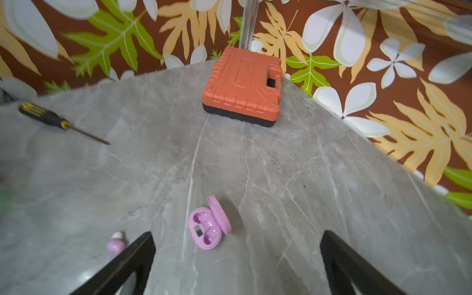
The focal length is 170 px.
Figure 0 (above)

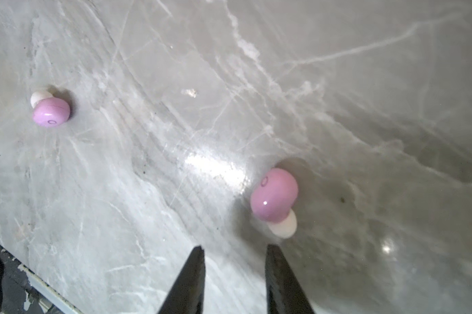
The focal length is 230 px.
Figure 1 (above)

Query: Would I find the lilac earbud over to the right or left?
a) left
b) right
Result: a) left
